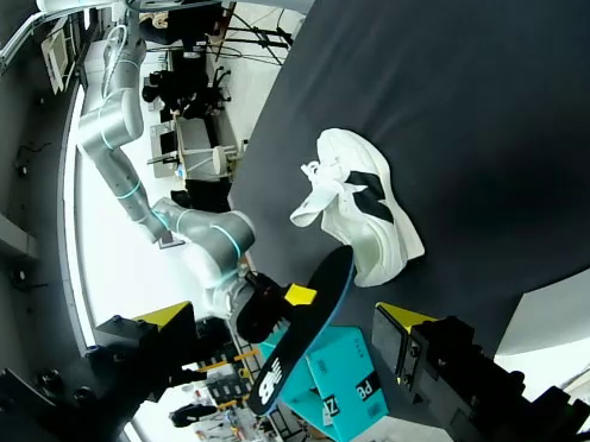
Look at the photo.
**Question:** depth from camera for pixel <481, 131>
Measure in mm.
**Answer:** 244 millimetres from the camera.

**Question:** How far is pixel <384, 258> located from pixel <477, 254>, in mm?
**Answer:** It's about 142 millimetres.

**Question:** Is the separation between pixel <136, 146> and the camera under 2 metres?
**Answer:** No.

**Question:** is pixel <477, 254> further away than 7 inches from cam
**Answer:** Yes.

